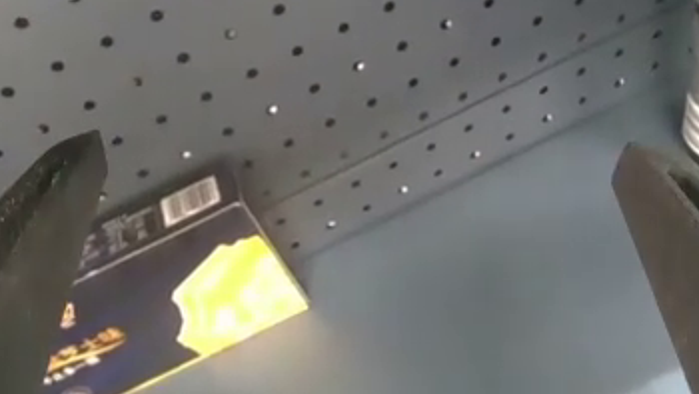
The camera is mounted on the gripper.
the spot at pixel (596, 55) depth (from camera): 385 millimeters
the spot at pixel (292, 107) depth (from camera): 347 millimeters
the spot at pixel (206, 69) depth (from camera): 318 millimeters
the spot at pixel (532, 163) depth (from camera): 413 millimeters
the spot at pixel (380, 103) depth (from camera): 361 millimeters
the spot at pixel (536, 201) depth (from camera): 401 millimeters
